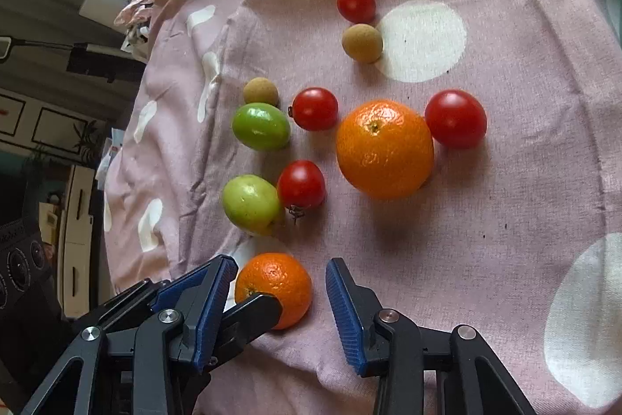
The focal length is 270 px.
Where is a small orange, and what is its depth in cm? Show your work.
Pixel: (277, 273)
Endpoints: (245, 265), (307, 310)
Span in the image = sqrt((307 - 245)^2 + (310 - 265)^2) = 77 px
Real span ≈ 4.1 cm
Distance = focal length * real span / span in the image = 270 * 4.1 / 77 = 14.4 cm
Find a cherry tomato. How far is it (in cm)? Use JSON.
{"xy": [456, 118], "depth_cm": 9.5}
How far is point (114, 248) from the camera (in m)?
0.363
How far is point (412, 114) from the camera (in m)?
0.101
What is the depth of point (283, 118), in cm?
16.9
